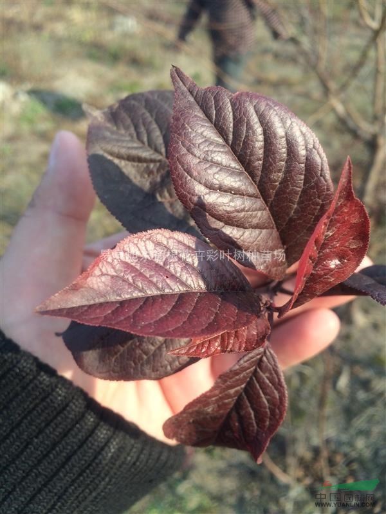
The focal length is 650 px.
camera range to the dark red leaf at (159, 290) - 20.3 centimetres
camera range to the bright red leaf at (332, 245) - 20.7 centimetres
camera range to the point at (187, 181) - 22.0 centimetres
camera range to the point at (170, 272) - 20.8 centimetres
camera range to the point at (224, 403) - 24.0 centimetres
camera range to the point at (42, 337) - 29.3 centimetres
